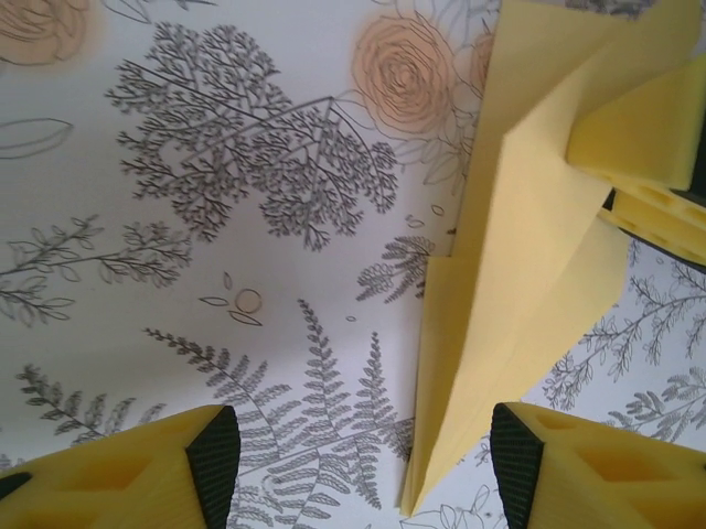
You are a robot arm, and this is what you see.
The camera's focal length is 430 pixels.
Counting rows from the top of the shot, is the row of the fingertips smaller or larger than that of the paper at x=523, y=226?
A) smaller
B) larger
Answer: B
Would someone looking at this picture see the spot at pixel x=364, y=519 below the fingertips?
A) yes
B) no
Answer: A
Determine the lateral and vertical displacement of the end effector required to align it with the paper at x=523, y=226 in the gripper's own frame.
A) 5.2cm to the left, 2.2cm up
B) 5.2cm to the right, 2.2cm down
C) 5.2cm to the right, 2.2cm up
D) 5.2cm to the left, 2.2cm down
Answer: C
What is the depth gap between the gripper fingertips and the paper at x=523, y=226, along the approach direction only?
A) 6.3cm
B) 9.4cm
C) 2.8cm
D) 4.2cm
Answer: A
